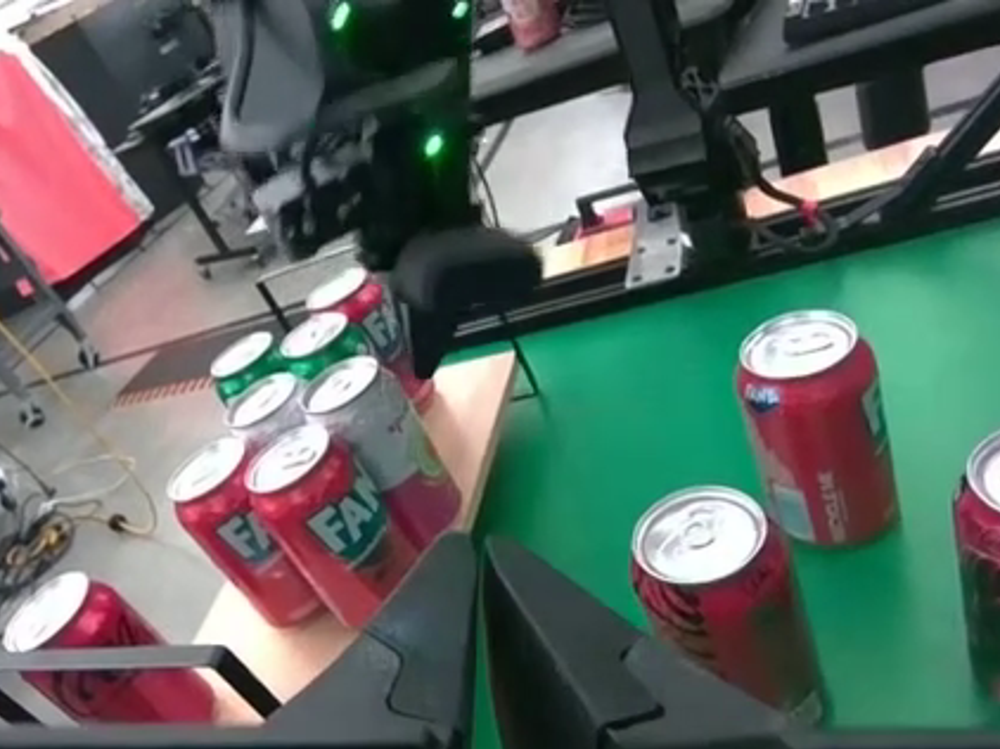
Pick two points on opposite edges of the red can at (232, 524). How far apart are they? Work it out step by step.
Actual span ≈ 12.3 cm
Edge pixels: (198, 450), (279, 625)
Span in pixels = √((279 - 198)² + (625 - 450)²) = 193 px
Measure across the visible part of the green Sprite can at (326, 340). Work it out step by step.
Actual span ≈ 5.7 cm
Edge pixels: (282, 360), (356, 327)
Span in pixels = √((356 - 282)² + (360 - 327)²) = 81 px
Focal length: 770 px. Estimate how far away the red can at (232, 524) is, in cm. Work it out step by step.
Depth = focal length · actual span / span in pixels = 770 · 12.3 / 193 = 49.1 cm
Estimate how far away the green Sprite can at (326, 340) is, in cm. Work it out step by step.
Depth = focal length · actual span / span in pixels = 770 · 5.7 / 81 = 54.2 cm
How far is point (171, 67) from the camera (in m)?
4.207
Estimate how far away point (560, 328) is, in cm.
74.7
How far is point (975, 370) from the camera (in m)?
0.475
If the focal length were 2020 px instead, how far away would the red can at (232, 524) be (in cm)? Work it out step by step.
Depth = focal length · actual span / span in pixels = 2020 · 12.3 / 193 = 128.7 cm
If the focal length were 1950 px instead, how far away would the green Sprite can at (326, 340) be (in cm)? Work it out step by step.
Depth = focal length · actual span / span in pixels = 1950 · 5.7 / 81 = 137.2 cm
